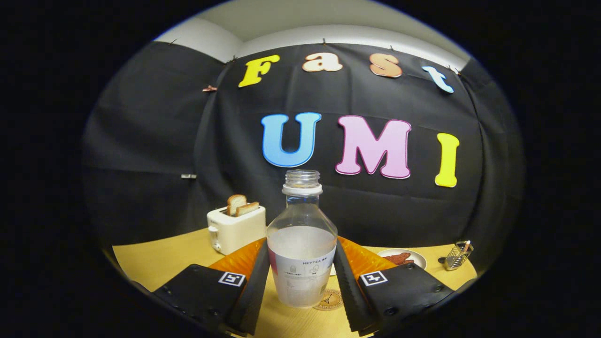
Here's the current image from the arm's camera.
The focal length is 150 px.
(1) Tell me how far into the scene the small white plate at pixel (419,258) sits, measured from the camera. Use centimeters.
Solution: 33.6 cm
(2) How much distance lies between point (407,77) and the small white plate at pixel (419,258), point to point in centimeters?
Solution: 97.2 cm
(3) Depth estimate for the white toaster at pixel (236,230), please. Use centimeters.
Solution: 38.8 cm
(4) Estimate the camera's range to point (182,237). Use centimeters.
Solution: 46.5 cm
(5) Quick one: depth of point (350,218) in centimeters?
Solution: 63.0 cm
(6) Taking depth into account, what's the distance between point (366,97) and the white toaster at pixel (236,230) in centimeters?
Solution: 80.4 cm
